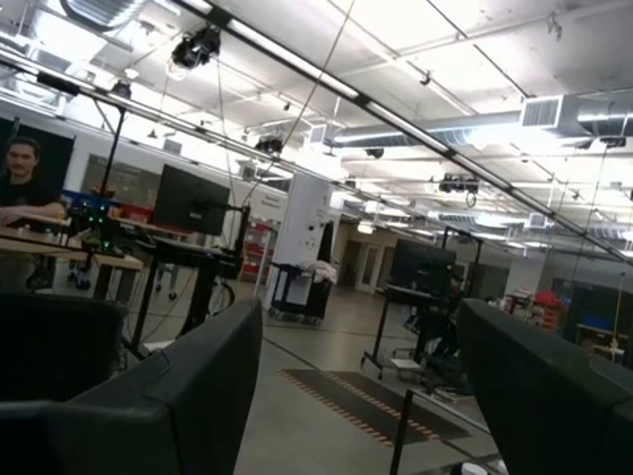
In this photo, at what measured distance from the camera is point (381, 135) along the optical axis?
469.8cm

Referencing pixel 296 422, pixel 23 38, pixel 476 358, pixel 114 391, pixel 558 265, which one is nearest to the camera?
pixel 114 391

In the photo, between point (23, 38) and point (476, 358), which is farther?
point (23, 38)

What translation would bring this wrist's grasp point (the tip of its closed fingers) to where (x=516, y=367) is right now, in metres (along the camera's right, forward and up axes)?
(0.025, -0.031, -0.004)

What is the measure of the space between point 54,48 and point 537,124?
4.213 metres

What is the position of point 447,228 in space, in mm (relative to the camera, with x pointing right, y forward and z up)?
(1539, 4984, 99)

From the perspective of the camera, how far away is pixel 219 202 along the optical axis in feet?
9.814

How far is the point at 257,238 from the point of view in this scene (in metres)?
4.836

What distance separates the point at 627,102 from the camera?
310.1 centimetres

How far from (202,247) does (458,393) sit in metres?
2.440

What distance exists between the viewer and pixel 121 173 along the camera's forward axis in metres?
3.580

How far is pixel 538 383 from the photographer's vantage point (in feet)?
0.236

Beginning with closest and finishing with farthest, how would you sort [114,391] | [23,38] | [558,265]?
[114,391], [23,38], [558,265]

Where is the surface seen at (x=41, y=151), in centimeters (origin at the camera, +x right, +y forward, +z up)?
(-172.7, 269.5, 54.3)

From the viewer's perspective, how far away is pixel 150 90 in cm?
474.2

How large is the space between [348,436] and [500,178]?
3.541 meters

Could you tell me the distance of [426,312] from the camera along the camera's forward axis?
409.3 centimetres

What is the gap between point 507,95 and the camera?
12.503ft

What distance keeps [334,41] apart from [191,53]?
1.214 m

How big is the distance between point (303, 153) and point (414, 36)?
2125mm

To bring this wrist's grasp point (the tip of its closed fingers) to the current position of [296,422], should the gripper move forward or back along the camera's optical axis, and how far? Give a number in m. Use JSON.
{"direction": "forward", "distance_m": 2.270}

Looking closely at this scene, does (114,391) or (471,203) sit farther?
(471,203)

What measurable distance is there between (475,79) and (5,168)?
11.751 feet

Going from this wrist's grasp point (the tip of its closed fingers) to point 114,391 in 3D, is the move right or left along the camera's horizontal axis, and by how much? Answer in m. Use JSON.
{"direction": "left", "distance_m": 0.041}

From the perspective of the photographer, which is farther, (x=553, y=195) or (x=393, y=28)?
(x=553, y=195)

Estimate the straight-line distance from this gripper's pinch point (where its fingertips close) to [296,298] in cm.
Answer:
452.8

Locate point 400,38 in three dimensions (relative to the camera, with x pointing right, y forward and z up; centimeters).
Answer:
(67.2, 341.1, 158.9)
